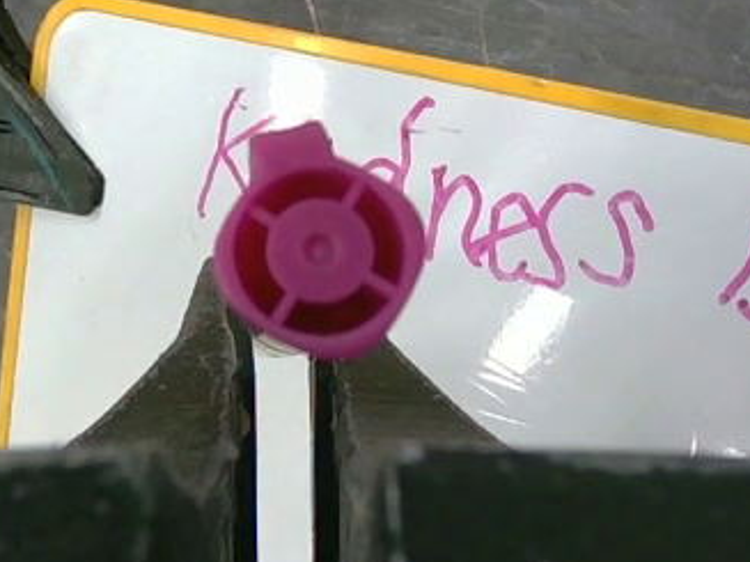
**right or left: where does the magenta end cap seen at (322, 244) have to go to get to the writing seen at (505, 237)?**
right

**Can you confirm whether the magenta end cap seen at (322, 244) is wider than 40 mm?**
nope

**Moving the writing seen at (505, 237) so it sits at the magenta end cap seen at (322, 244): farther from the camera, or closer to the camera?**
closer

